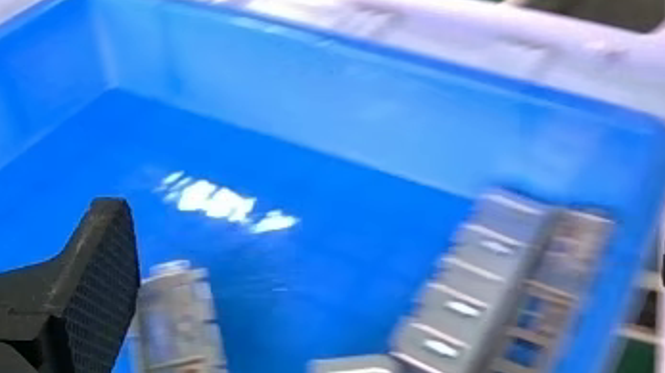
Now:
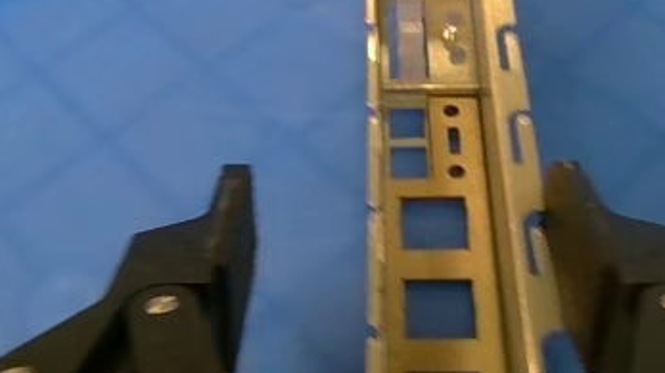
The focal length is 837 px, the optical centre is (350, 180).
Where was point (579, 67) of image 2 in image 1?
[253, 332]
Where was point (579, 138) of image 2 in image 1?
out of view
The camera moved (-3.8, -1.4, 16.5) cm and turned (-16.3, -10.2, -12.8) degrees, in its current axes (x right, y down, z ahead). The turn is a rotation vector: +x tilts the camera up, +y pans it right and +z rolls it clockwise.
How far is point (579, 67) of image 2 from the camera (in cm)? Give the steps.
Match in image 1: (253, 332)
Lens distortion: small
Corrected for the turn = (253, 332) rotated by (16.3, 10.2, 12.8) degrees = (398, 85)
Parallax in x = 398 − 579 = -181 px
Pixels from centre = 398 − 350 = 48 px
Depth = (focal length × move right − pixels from centre × move ahead) ÷ parallax = (837 × (-3.8) − 48 × 16.5) ÷ (-181) = (-3180.6 − 792) ÷ (-181) = -3972.6 ÷ (-181) = 21.9 cm
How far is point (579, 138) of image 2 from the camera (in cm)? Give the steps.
Match in image 1: out of view, so can't triangulate
Depth ≈ 20.4 cm
